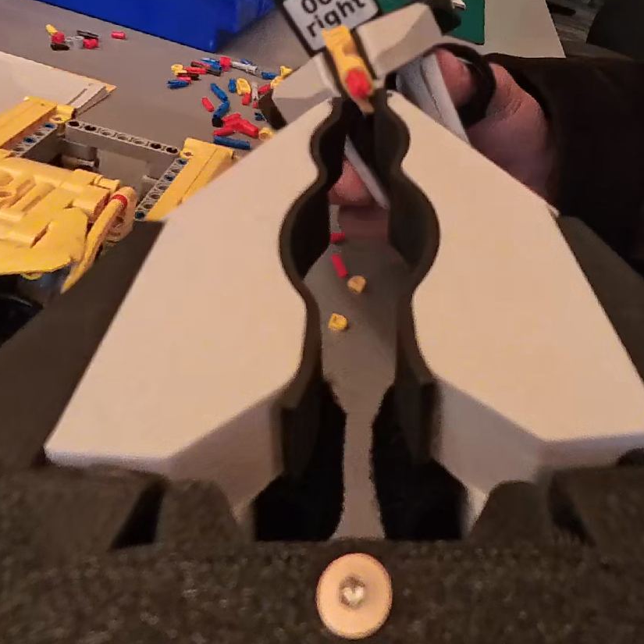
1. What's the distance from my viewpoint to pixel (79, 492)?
7 centimetres
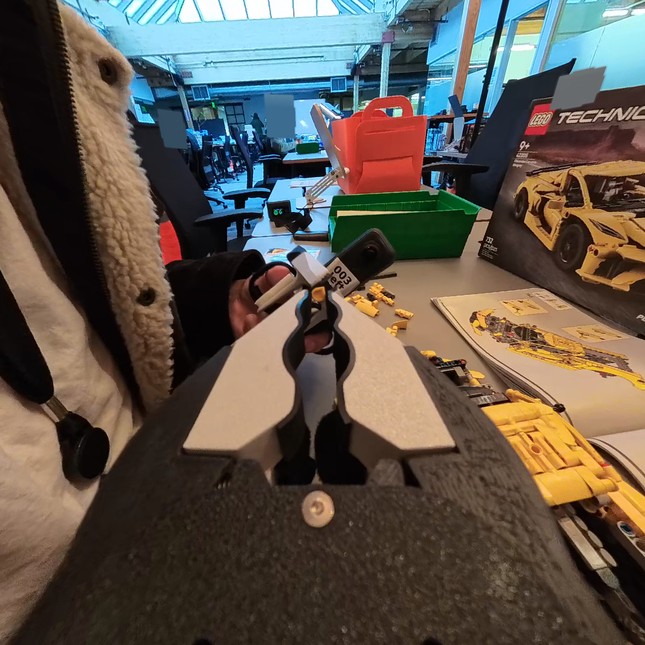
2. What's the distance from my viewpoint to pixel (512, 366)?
30 centimetres
